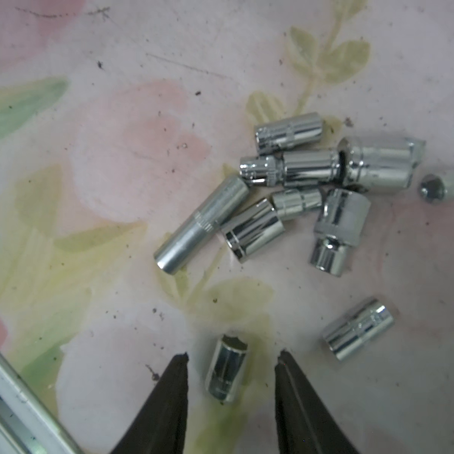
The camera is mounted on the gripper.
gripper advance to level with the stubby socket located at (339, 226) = 2 centimetres.
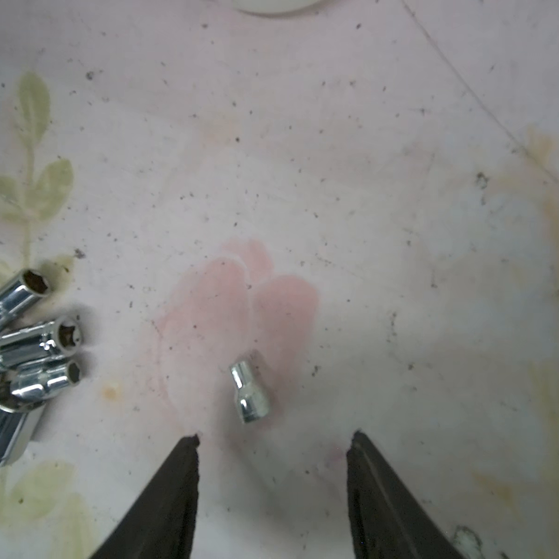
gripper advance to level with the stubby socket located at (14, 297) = 3 centimetres.
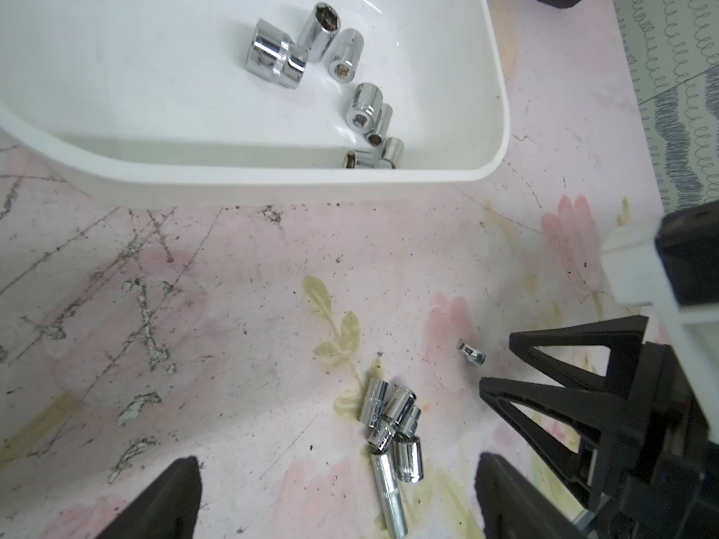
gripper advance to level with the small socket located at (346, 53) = 20 centimetres.
